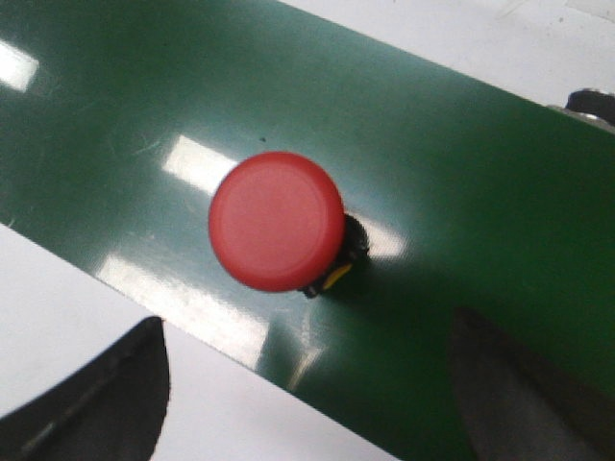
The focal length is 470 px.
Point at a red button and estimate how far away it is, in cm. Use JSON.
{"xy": [276, 210], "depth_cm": 11.1}
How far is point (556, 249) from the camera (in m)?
0.181
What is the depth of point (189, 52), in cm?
21.5
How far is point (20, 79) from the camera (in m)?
0.229
